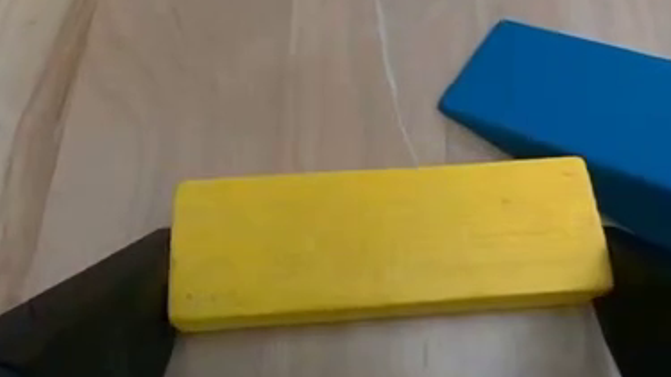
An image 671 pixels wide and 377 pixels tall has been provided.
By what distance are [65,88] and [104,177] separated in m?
0.024

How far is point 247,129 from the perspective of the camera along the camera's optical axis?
12.2 cm

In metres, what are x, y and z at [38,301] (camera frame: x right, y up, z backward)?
(-0.039, -0.015, -0.075)

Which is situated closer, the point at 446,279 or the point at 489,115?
the point at 446,279

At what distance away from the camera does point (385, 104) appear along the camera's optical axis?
12.5cm

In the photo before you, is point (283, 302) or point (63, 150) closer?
point (283, 302)

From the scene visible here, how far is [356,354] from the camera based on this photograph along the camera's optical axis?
0.107 meters

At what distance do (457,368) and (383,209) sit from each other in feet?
0.107

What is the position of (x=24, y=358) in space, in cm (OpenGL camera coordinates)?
(-3.3, -1.8, -6.1)

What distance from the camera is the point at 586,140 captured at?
110 millimetres

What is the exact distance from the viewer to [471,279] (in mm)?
96

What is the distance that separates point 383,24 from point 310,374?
78mm

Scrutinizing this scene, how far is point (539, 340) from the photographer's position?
0.109 meters

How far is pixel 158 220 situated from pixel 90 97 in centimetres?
3.3

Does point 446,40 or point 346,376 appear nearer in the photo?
point 346,376

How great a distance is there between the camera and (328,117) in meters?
0.124

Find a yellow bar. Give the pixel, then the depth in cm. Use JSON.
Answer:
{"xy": [383, 242], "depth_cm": 9.8}

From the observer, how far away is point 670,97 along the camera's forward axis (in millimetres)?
108
